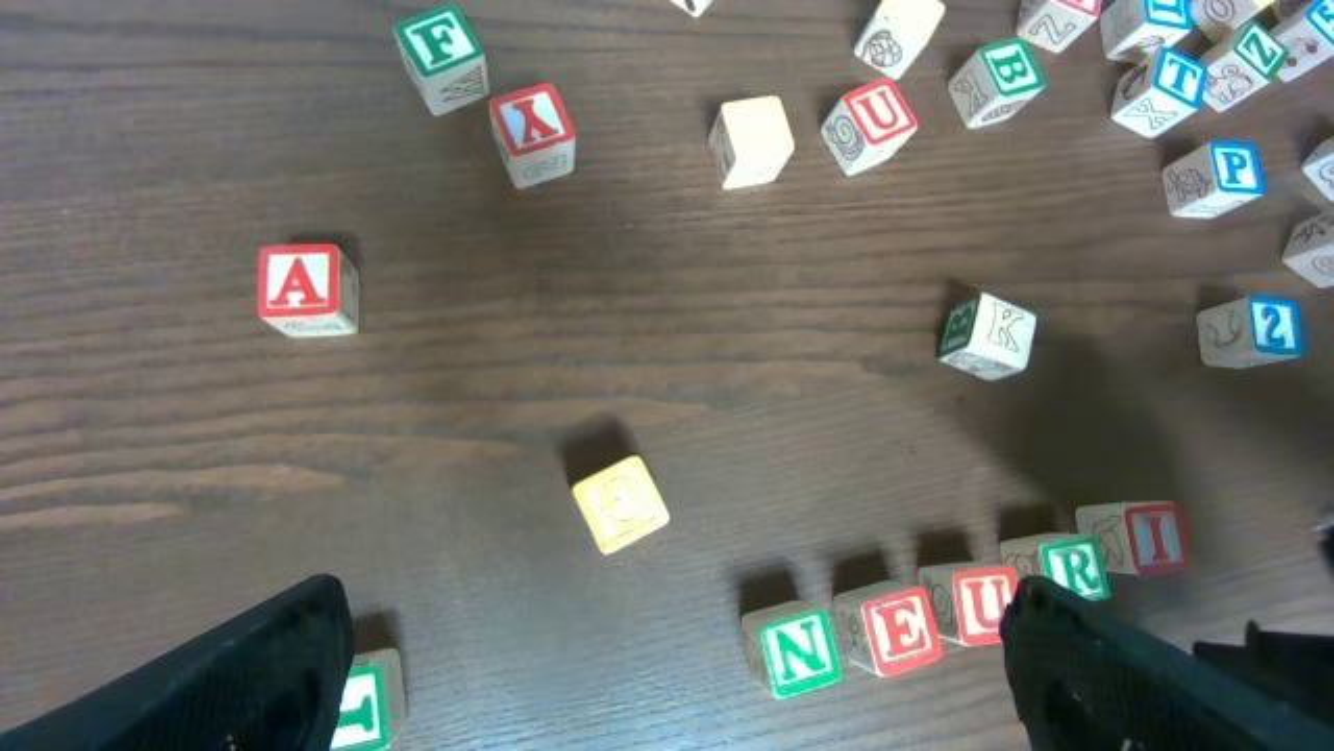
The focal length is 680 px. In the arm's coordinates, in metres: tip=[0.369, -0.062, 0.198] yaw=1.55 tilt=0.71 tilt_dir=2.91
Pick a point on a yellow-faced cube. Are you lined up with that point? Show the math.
Yellow-faced cube: at (622, 507)
Spot straight below the gripper: (582, 565)
Offset right in the picture ≈ 0.013 m
Offset up in the picture ≈ 0.022 m
Picture right, in the arm's axes = (cos(yaw), sin(yaw)) = (cos(1.55), sin(1.55)) = (0.021, 1.000)
Picture up, in the arm's axes = (-sin(yaw), cos(yaw)) = (-1.000, 0.021)
Move = offset right × picture right + offset up × picture up = 0.013 × (0.021, 1.000) + 0.022 × (-1.000, 0.021) = (-0.022, 0.013) m
New position = tip + move = (0.369, -0.062) + (-0.022, 0.013) = (0.347, -0.049) m
Distance to move = √((-0.022)² + 0.013²) = 0.026 m
Lined up (within 0.02 m)? 0.026 ≥ 0.02, so no
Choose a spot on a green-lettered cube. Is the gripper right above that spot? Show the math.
Green-lettered cube: at (442, 53)
Spot straight below the gripper: (582, 565)
Offset right in the picture ≈ -0.072 m
Offset up in the picture ≈ 0.218 m
Picture right, in the arm's axes = (cos(yaw), sin(yaw)) = (cos(1.55), sin(1.55)) = (0.021, 1.000)
Picture up, in the arm's axes = (-sin(yaw), cos(yaw)) = (-1.000, 0.021)
Move = offset right × picture right + offset up × picture up = -0.072 × (0.021, 1.000) + 0.218 × (-1.000, 0.021) = (-0.220, -0.067) m
New position = tip + move = (0.369, -0.062) + (-0.220, -0.067) = (0.149, -0.129) m
Distance to move = √((-0.220)² + (-0.067)²) = 0.230 m
Lined up (within 0.02 m)? 0.230 ≥ 0.02, so no
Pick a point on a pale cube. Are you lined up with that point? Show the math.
Pale cube: at (868, 128)
Spot straight below the gripper: (582, 565)
Offset right in the picture ≈ 0.127 m
Offset up in the picture ≈ 0.204 m
Picture right, in the arm's axes = (cos(yaw), sin(yaw)) = (cos(1.55), sin(1.55)) = (0.021, 1.000)
Picture up, in the arm's axes = (-sin(yaw), cos(yaw)) = (-1.000, 0.021)
Move = offset right × picture right + offset up × picture up = 0.127 × (0.021, 1.000) + 0.204 × (-1.000, 0.021) = (-0.201, 0.131) m
New position = tip + move = (0.369, -0.062) + (-0.201, 0.131) = (0.168, 0.069) m
Distance to move = √((-0.201)² + 0.131²) = 0.240 m
Lined up (within 0.02 m)? 0.240 ≥ 0.02, so no
